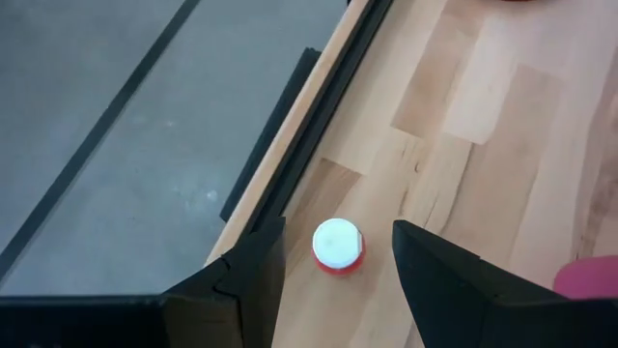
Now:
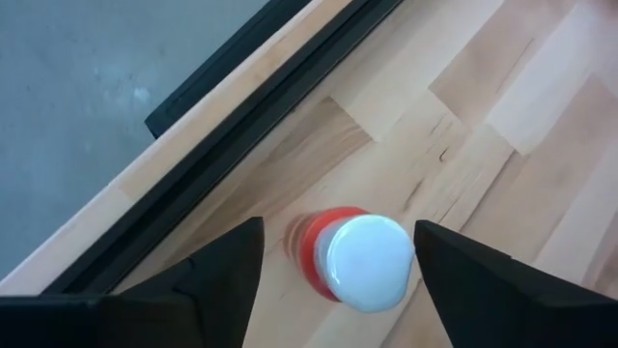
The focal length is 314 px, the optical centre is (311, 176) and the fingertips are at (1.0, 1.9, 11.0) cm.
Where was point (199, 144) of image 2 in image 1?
[250, 216]
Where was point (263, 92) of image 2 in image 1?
[280, 168]
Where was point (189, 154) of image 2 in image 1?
[247, 224]
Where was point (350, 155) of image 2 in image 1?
[349, 190]
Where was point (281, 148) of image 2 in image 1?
[302, 202]
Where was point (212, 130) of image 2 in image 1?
[256, 205]
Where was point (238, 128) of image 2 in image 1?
[271, 198]
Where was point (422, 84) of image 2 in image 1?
[385, 124]
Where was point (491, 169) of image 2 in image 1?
[458, 163]
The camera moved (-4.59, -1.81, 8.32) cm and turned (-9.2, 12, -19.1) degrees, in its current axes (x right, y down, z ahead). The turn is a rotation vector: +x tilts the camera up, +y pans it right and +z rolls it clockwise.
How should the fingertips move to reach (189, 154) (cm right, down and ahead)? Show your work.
Match in image 1: (247, 224)
Lens distortion: small
Without the rotation = (247, 224) rotated by (9.2, -12, 19.1) degrees = (171, 139)
Parallax in x = 171 - 189 = -18 px
Pixels from centre = 171 - 311 = -140 px
Depth = (focal length · move right - pixels from centre · move ahead) / parallax = (314 · (-4.59) - (-140) · 8.32) / (-18) = (-1441.26 - (-1164.8)) / (-18) = -276.46 / (-18) = 15.4 cm
Right of the camera = (x - centre x) · depth / focal length = (189 - 311) · 15.4 / 314 = -6.0 cm
Down from the camera = (y - centre y) · depth / focal length = (154 - 176) · 15.4 / 314 = -1.1 cm
Offset = (right, down, depth) - fingertips = (-6.0, -1.1, 15.4) - (1.0, 1.9, 11.0) = (-7.0, -3.0, 4.4) cm
Is that point where the fingertips would close? no
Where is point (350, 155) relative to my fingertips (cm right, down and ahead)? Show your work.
Match in image 1: (349, 190)
Lens distortion: small
Without the rotation = (349, 190) rotated by (9.2, -12, 19.1) degrees = (286, 141)
Parallax in x = 286 - 350 = -64 px
Pixels from centre = 286 - 311 = -25 px
Depth = (focal length · move right - pixels from centre · move ahead) / parallax = (314 · (-4.59) - (-25) · 8.32) / (-64) = (-1441.26 - (-208)) / (-64) = -1233.26 / (-64) = 19.3 cm
Right of the camera = (x - centre x) · depth / focal length = (350 - 311) · 19.3 / 314 = 2.4 cm
Down from the camera = (y - centre y) · depth / focal length = (155 - 176) · 19.3 / 314 = -1.3 cm
Offset = (right, down, depth) - fingertips = (2.4, -1.3, 19.3) - (1.0, 1.9, 11.0) = (1.4, -3.2, 8.3) cm
Is that point where the fingertips would close? no
